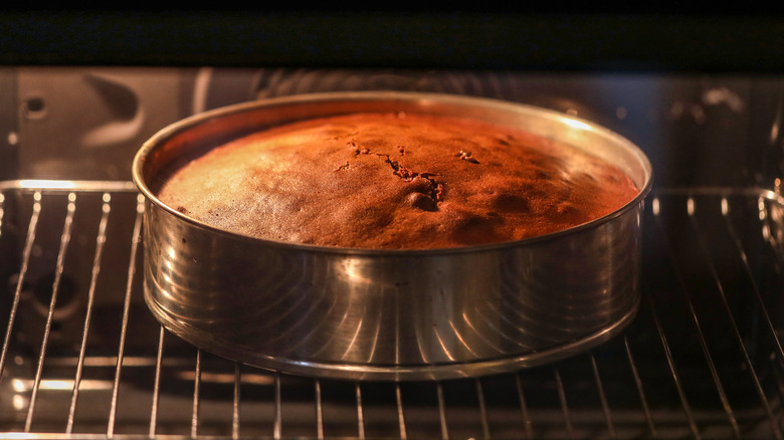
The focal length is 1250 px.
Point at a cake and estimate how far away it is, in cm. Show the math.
Location: (394, 182)
Edges: (165, 182), (635, 186)
Size in the image = √((635 − 165)² + (186 − 182)²) = 470 px
Real size ≈ 23.8 cm
Depth = focal length × real size / size in the image = 1250 × 23.8 / 470 = 63.3 cm
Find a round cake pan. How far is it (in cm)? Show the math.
Location: (390, 285)
Edges: (145, 257), (635, 273)
Size in the image = √((635 − 145)² + (273 − 257)²) = 490 px
Real size ≈ 23.2 cm
Depth = focal length × real size / size in the image = 1250 × 23.2 / 490 = 59.2 cm
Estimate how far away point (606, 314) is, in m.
0.616
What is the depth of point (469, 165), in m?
0.643
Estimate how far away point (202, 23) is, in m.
0.505
